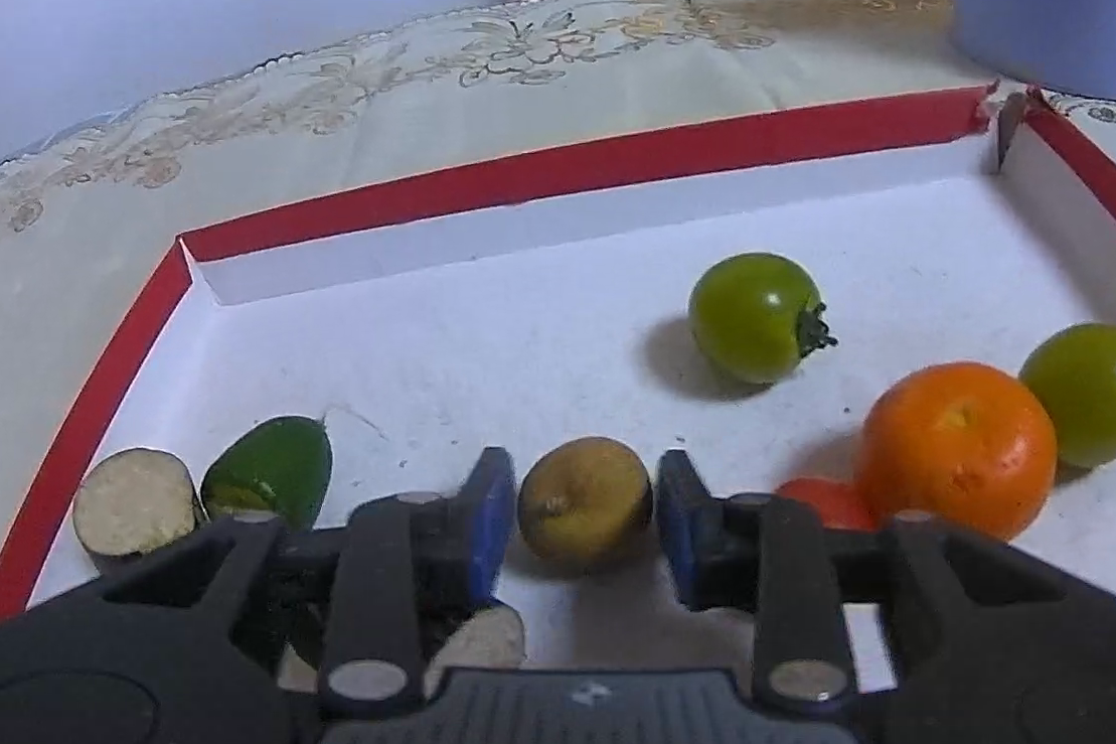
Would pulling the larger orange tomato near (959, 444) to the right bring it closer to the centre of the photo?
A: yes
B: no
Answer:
B
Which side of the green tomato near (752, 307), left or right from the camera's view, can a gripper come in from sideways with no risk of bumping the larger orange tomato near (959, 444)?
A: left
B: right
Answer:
A
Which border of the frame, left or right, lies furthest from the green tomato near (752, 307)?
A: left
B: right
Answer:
A
